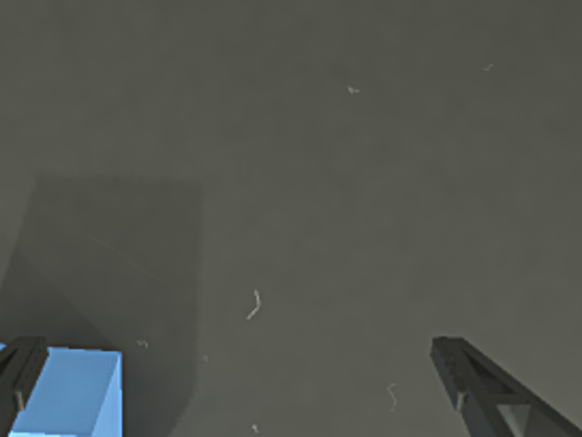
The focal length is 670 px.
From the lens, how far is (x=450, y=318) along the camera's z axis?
25.3cm

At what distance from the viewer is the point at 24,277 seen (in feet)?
0.784

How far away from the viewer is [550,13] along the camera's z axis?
0.215 metres

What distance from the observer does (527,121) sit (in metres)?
0.227

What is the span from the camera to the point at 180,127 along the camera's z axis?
0.222 meters

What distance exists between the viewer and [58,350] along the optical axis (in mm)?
249

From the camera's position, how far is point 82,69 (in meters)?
0.213

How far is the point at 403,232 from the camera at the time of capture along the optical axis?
0.239m

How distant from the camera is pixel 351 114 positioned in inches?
8.78
